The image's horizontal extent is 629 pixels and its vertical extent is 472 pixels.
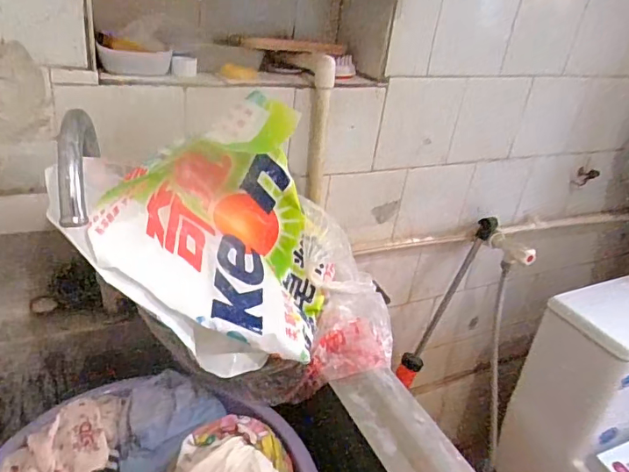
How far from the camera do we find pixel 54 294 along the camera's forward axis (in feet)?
1.889

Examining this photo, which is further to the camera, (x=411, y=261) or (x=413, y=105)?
(x=411, y=261)

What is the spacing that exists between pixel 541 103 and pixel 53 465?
848 mm

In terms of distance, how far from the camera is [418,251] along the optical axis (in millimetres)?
885

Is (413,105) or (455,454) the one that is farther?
(413,105)

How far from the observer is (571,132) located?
35.15 inches

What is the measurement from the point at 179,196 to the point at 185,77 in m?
0.171

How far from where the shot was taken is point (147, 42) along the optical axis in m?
0.568

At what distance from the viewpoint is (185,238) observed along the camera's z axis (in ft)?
1.727

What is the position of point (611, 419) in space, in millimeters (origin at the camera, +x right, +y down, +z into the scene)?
(521, 323, 877)

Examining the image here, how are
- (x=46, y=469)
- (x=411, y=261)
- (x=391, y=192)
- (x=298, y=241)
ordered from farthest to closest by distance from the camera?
1. (x=411, y=261)
2. (x=391, y=192)
3. (x=298, y=241)
4. (x=46, y=469)

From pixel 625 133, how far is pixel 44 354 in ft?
3.212

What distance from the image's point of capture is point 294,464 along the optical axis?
0.518 meters

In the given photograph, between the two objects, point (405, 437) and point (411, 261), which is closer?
point (405, 437)

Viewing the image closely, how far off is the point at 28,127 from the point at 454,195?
660 mm

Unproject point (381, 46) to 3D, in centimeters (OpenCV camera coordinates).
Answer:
(9.2, -26.4, 68.1)

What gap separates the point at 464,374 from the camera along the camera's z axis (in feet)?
3.837

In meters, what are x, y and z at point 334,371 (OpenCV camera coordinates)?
(0.022, 0.151, 0.546)

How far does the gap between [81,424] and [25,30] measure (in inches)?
16.22

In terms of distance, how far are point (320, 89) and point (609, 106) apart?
1.850 ft

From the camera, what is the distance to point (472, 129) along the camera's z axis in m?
0.806

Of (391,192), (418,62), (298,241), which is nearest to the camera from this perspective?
(298,241)

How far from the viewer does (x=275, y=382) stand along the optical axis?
56.1cm
